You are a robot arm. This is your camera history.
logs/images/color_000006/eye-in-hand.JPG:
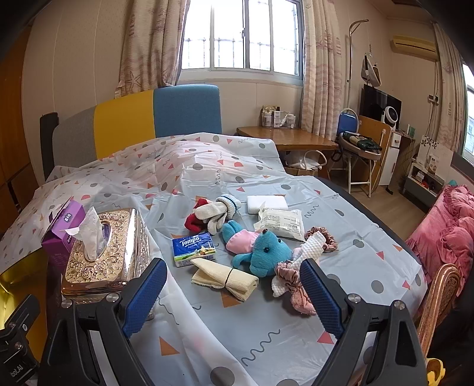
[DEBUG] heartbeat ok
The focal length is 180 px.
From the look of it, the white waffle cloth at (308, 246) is 23.4 centimeters from the camera.
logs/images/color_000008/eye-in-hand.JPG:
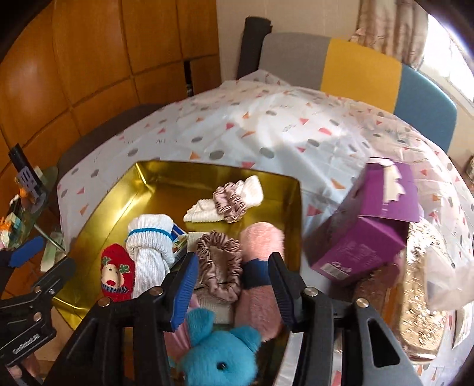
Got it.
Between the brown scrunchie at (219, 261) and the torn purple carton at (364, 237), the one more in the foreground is the torn purple carton.
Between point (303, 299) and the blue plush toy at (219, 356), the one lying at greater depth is the blue plush toy at (219, 356).
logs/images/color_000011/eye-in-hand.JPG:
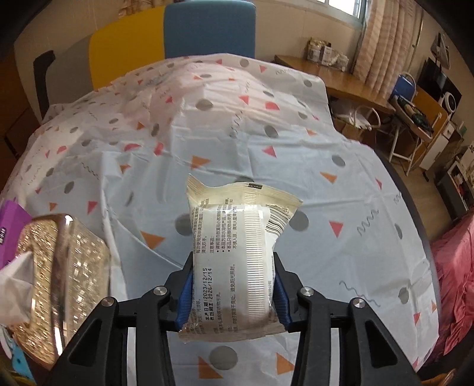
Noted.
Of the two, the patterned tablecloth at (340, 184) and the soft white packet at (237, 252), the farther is the patterned tablecloth.
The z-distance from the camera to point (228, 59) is 45.2 centimeters.
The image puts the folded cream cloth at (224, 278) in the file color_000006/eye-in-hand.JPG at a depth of 25.9 centimeters.
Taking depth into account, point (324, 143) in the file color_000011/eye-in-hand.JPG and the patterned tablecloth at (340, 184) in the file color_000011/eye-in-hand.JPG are 10.7 centimeters apart.
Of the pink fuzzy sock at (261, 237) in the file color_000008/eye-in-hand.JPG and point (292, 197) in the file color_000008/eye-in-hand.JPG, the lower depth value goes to the pink fuzzy sock at (261, 237) in the file color_000008/eye-in-hand.JPG.
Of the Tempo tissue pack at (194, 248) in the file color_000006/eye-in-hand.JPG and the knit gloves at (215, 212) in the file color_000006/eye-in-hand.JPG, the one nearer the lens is the Tempo tissue pack.
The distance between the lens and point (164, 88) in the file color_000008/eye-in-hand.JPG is 92.5 centimeters.
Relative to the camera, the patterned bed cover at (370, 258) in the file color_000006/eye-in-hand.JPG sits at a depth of 29.7 centimeters.
